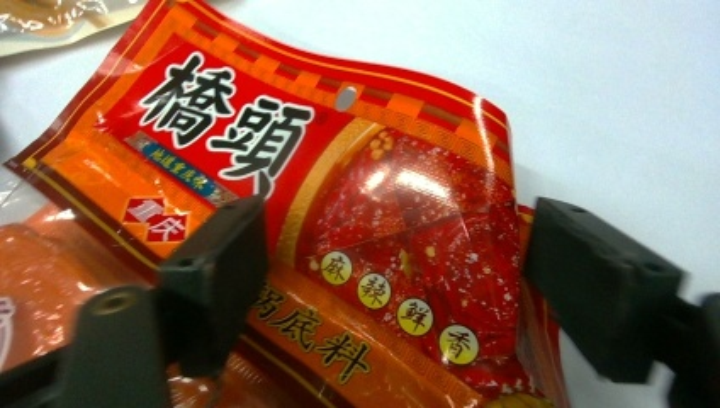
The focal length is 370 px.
> Checking: how far is point (x=629, y=198) from my camera right now? Report lengths in m. Reply in plain English.
I'd say 0.118 meters.
> distance camera point (x=569, y=46)
Report lengths in m. Reply in plain English.
That's 0.153 meters.
> Taking depth into account, what's the distance between point (x=551, y=289) and point (x=225, y=230)? Report lengths in m. Reply in plain English.
About 0.071 meters, straight-line.
